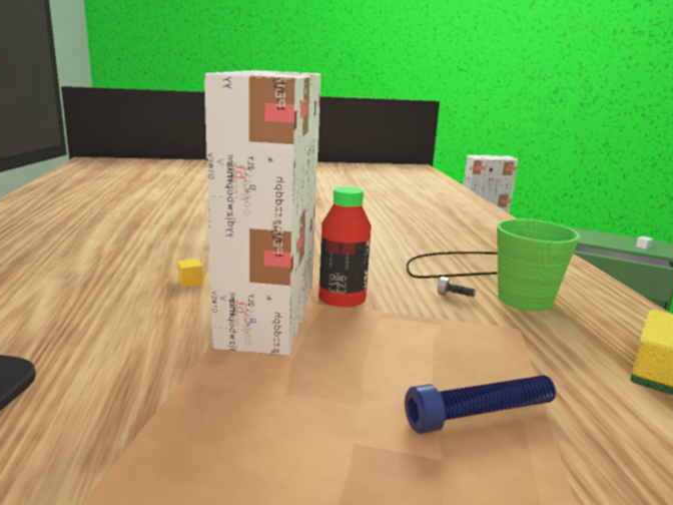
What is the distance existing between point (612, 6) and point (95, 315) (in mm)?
2660

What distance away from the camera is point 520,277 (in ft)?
1.803

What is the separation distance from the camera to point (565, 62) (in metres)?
2.565

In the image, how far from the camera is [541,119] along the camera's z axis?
267.8cm

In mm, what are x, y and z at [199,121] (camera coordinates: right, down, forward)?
(-313, -299, 1240)

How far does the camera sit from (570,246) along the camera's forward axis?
0.534 m

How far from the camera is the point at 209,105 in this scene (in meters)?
0.389

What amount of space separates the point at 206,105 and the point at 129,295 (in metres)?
0.246

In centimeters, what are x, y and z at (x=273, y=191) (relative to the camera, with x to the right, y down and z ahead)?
(-4.7, -4.5, 40.6)

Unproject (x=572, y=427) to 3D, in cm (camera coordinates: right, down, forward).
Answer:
(16.4, 12.2, 38.1)

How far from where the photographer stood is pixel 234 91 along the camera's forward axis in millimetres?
384

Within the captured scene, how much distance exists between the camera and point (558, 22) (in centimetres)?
253.2

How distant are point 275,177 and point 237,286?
0.309ft

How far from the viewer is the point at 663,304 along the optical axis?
1707 mm

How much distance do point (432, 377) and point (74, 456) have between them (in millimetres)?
258

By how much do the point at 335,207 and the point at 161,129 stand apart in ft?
2.770

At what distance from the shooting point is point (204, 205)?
2.906 feet

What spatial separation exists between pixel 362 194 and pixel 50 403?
313 mm
